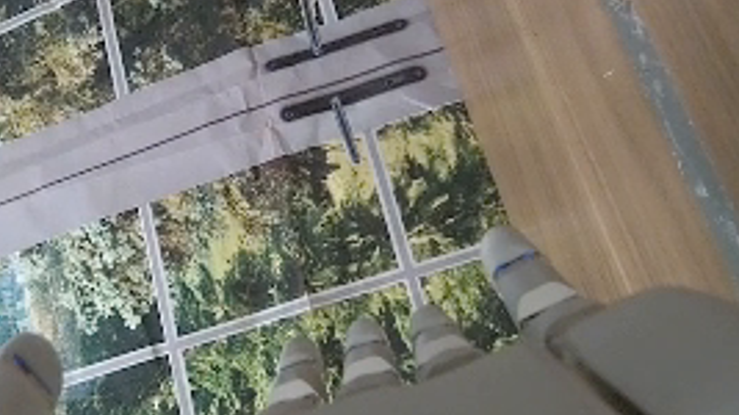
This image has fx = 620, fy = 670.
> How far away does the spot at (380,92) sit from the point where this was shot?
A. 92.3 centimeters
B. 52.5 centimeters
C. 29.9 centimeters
B
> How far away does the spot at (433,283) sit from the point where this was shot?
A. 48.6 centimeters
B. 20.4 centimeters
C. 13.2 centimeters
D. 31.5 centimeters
A
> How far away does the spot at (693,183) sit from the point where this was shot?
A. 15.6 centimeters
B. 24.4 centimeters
B
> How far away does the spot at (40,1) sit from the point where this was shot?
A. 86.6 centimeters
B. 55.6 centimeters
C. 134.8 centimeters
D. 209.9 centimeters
B
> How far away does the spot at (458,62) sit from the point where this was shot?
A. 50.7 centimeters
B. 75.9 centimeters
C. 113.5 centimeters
A
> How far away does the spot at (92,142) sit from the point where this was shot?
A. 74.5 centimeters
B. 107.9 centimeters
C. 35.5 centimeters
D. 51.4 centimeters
D
